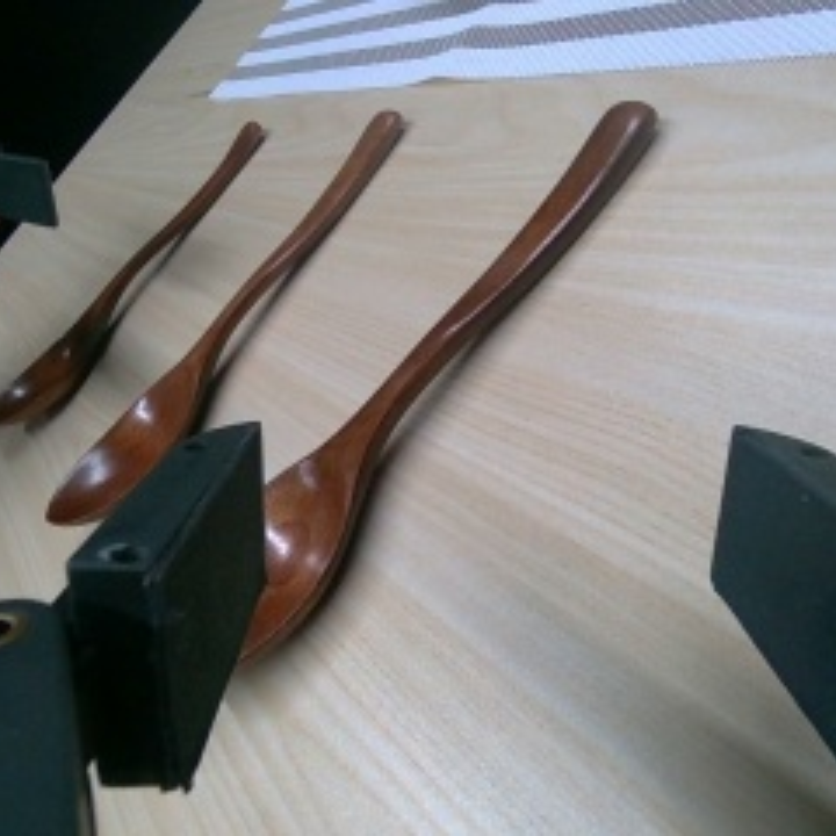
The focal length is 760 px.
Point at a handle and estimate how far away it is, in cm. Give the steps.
Position in the image: (590, 182)
Edge pixels: (356, 454), (651, 106)
Size in the image = √((651 − 356)² + (454 − 106)²) = 456 px
Actual size ≈ 11.2 cm
Distance from the camera = focal length × actual size ÷ size in the image = 760 × 11.2 ÷ 456 = 18.7 cm
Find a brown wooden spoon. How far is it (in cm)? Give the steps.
Position in the image: (155, 426)
Edge pixels: (68, 522), (399, 136)
Size in the image = √((399 − 68)² + (522 − 136)²) = 508 px
Actual size ≈ 17.5 cm
Distance from the camera = focal length × actual size ÷ size in the image = 760 × 17.5 ÷ 508 = 26.2 cm
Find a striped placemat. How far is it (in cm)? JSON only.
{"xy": [339, 43], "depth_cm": 36.6}
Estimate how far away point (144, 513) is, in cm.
7.7
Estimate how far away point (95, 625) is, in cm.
6.7
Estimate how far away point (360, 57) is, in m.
0.34
